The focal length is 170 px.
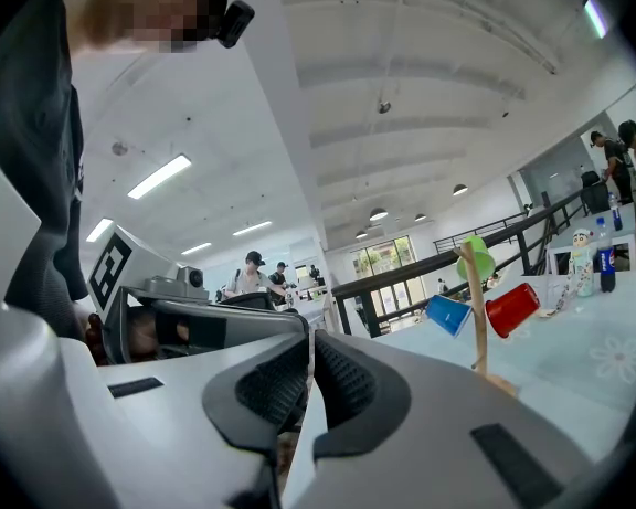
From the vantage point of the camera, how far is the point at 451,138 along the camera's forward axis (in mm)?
3550

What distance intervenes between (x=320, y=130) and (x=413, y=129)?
239.6 cm

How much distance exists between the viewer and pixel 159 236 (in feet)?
14.265

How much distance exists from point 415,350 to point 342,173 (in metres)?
4.770

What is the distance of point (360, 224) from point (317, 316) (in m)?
5.729

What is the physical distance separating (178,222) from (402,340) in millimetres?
6036

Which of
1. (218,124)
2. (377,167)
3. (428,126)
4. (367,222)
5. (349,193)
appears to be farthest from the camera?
(367,222)

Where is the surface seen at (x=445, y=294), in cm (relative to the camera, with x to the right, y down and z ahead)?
(78.7, 24.9, 88.2)

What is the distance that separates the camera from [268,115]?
2303mm

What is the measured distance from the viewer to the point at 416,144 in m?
3.745

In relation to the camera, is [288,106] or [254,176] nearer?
[288,106]

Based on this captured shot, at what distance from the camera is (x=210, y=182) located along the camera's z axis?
11.052ft

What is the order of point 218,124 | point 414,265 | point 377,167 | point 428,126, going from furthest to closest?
1. point 377,167
2. point 428,126
3. point 218,124
4. point 414,265

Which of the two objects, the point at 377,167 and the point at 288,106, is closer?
the point at 288,106

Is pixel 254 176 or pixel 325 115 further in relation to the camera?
pixel 254 176

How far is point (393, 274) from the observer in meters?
0.901

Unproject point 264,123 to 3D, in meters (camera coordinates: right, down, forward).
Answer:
(-0.949, -2.353, 2.432)

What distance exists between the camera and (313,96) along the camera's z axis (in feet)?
7.207

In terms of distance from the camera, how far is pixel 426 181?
5569 millimetres

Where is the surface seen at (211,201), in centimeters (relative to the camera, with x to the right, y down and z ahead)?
(-292.4, -144.8, 398.5)

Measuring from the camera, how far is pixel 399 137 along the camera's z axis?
3.467 m

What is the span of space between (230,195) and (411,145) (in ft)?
17.013

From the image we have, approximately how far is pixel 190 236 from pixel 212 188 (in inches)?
107.55
